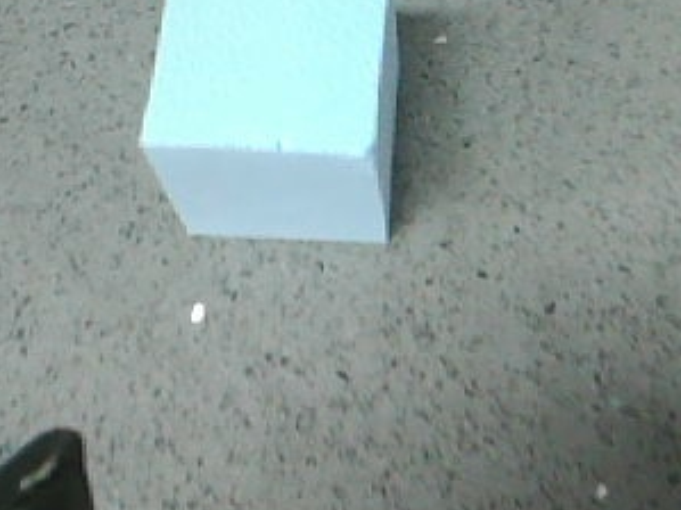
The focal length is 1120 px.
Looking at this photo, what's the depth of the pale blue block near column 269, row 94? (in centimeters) 28.5 cm
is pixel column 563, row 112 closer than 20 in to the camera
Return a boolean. True
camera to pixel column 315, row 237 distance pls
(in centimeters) 33.5 cm
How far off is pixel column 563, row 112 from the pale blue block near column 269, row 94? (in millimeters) 104 mm
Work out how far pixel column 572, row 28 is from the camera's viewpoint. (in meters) 0.352 m
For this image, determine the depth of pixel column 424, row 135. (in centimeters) 34.4 cm
